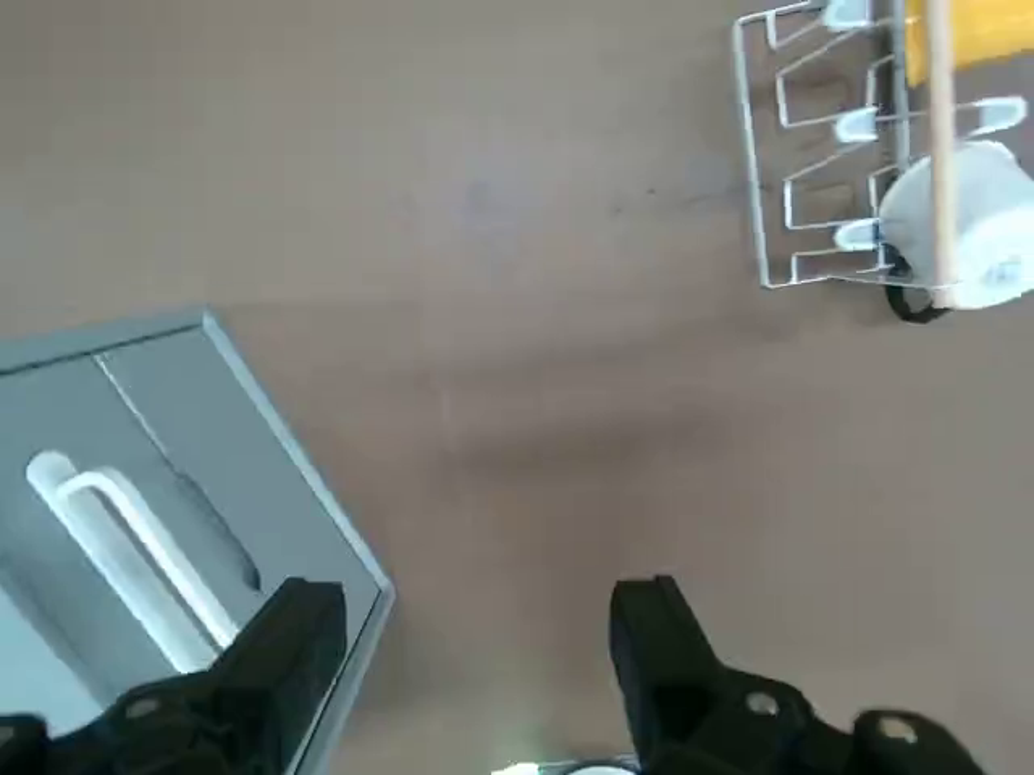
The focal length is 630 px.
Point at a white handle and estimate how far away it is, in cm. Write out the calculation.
Location: (70, 491)
Edge pixels: (102, 576), (163, 528)
Size in pixels = sqrt((163 - 102)**2 + (576 - 528)**2) = 78 px
Actual size ~ 4.3 cm
Depth = focal length * actual size / size in pixels = 630 * 4.3 / 78 = 34.7 cm
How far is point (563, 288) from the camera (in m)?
0.58
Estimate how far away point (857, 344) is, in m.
0.58
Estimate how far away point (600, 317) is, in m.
0.58
